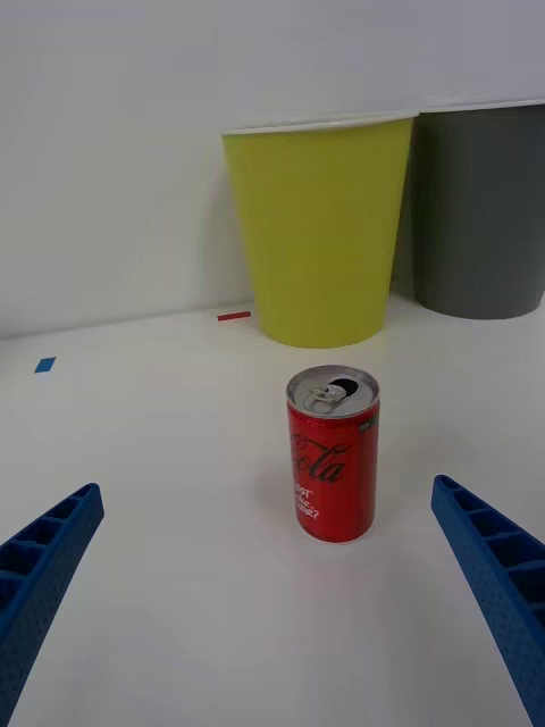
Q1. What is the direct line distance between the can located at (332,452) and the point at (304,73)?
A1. 48.9 centimetres

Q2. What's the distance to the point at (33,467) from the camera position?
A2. 38.2 centimetres

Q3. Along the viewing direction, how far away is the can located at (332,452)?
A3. 24.2 centimetres

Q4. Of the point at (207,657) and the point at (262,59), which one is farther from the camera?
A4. the point at (262,59)

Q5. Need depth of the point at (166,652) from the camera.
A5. 22.7 centimetres

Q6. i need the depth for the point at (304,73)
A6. 52.8 centimetres

